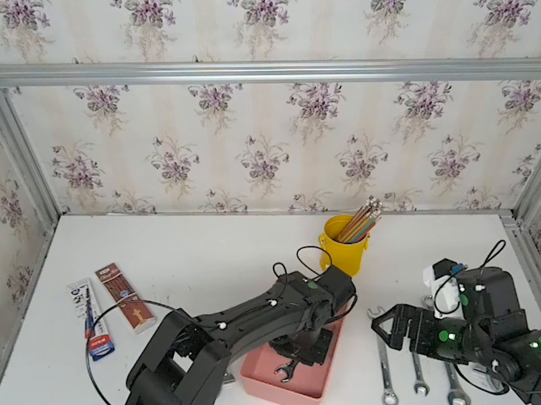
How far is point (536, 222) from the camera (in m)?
1.228
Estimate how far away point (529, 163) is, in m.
1.168
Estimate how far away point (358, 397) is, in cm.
92.2
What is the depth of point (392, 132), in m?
1.111
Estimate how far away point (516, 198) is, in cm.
124.8
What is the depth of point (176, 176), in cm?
118.6
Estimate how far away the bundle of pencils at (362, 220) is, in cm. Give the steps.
Actual span ≈ 11.3 cm
Opposite edges: (348, 243), (377, 198)
Span in the image = sqrt((377 - 348)^2 + (243 - 198)^2) = 54 px
Focal length ≈ 490 px
Distance = focal length * actual span / span in the image = 490 * 11.3 / 54 = 102.5 cm
